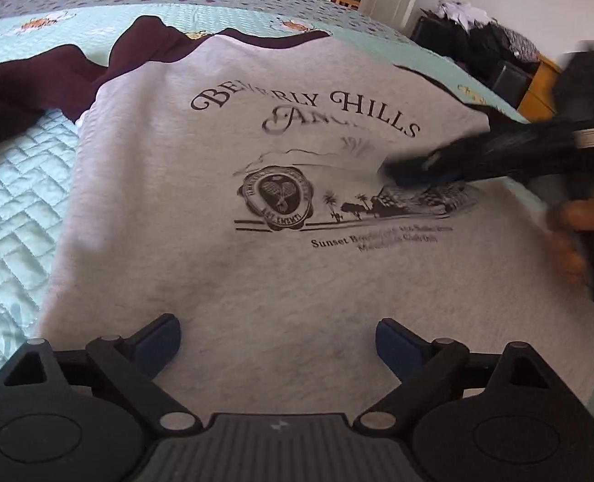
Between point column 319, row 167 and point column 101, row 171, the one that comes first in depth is point column 101, row 171.
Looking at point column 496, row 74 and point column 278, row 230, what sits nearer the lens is point column 278, row 230.
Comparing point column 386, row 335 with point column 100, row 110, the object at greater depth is point column 100, row 110.
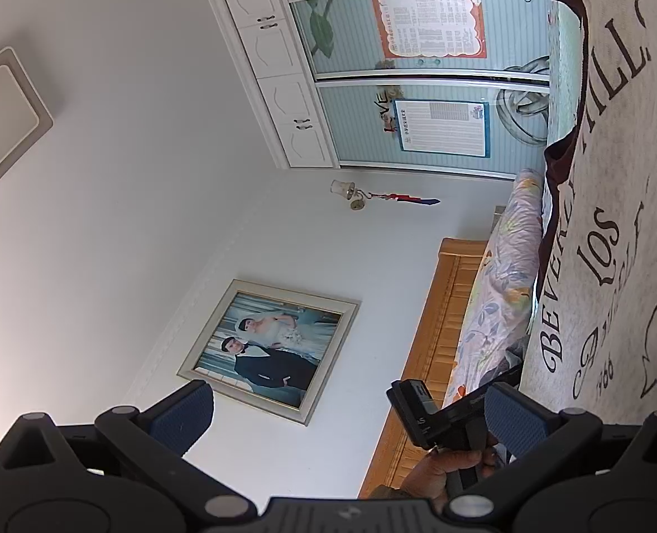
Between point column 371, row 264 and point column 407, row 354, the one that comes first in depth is point column 407, row 354.
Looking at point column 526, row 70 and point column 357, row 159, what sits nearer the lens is point column 526, row 70.
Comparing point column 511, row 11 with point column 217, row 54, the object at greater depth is point column 217, row 54.
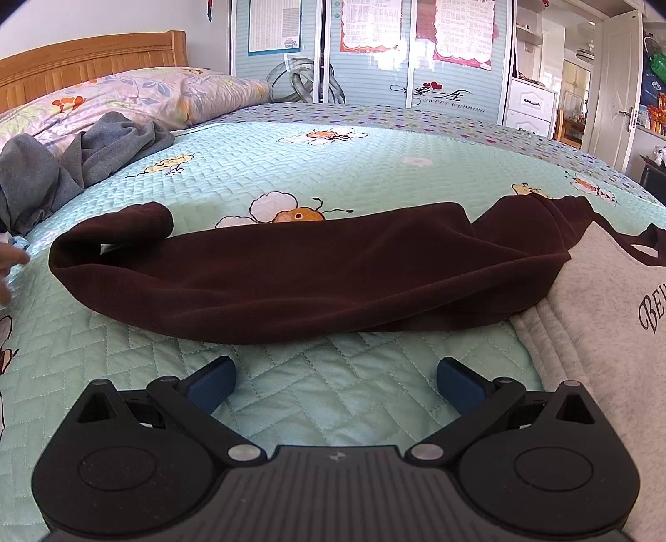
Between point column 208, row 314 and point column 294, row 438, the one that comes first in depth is point column 294, row 438.
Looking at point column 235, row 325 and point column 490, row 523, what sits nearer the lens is point column 490, row 523.
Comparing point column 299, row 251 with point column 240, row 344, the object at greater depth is point column 299, row 251.
